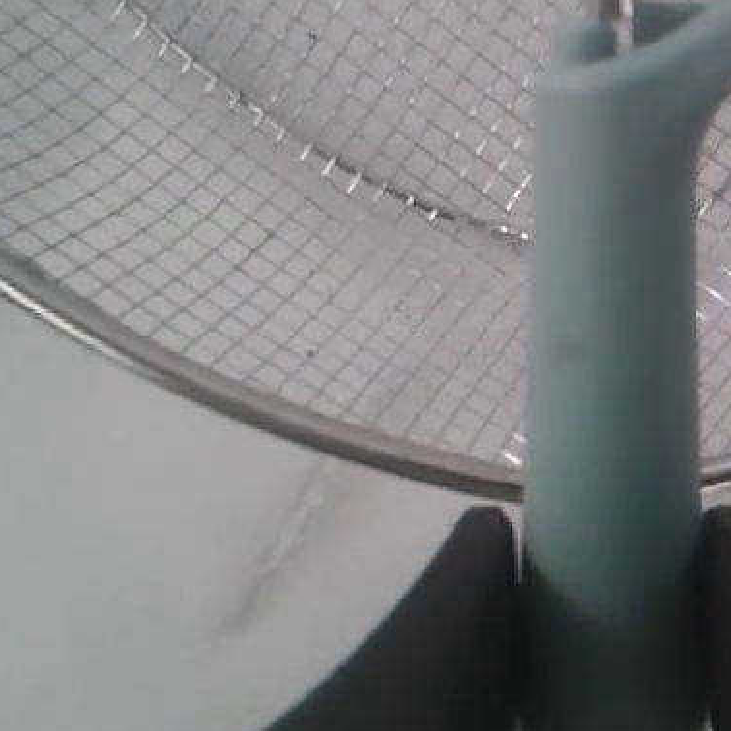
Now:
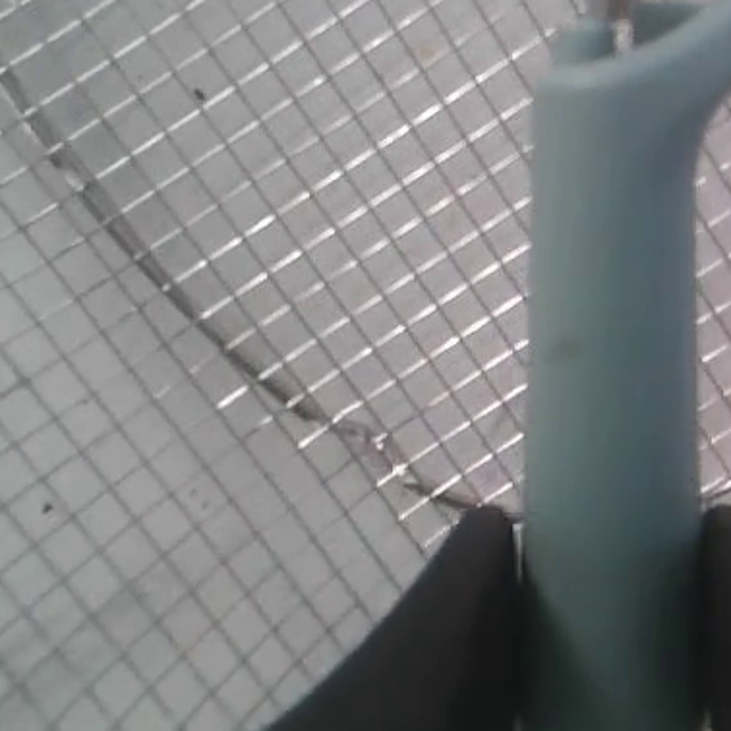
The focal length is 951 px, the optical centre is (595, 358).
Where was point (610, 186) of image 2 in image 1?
moved
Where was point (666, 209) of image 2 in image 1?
moved
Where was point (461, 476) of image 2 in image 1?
hidden
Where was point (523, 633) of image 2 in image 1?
on the gripper
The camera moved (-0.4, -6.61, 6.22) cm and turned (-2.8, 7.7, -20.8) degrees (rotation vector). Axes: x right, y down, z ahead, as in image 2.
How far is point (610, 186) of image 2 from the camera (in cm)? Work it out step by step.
In image 1: it moved, so can't triangulate
Depth by eye ~ 10.0 cm
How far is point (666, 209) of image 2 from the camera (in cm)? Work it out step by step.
In image 1: it moved, so can't triangulate
Depth by eye ~ 10.2 cm
